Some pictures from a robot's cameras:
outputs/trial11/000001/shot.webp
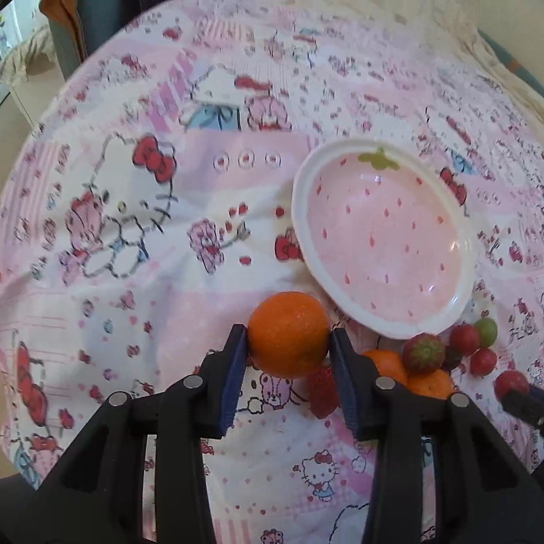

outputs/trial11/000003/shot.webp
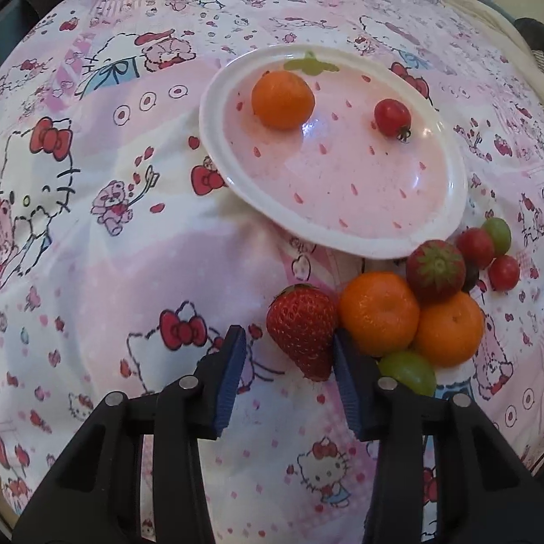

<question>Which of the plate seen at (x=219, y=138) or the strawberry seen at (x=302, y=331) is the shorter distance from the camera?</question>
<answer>strawberry</answer>
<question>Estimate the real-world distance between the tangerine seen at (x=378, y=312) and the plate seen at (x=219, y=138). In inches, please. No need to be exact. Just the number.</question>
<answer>5</answer>
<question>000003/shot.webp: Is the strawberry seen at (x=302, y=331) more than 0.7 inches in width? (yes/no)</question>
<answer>Yes.</answer>
